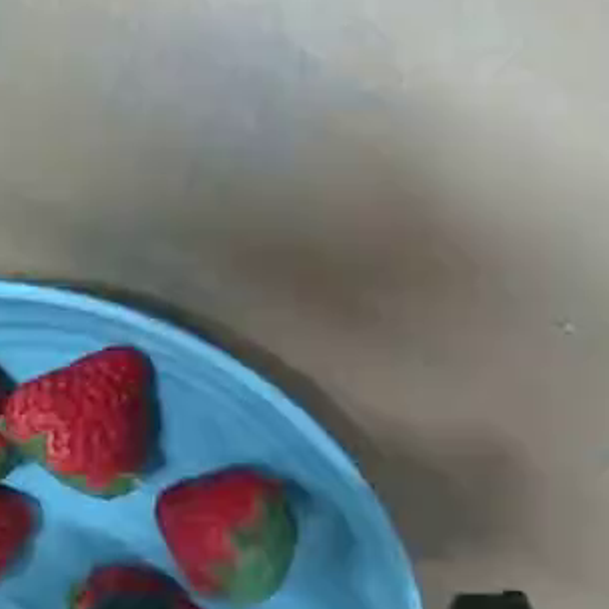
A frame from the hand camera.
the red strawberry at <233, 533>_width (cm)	3.0
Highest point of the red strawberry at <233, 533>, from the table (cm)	2.9
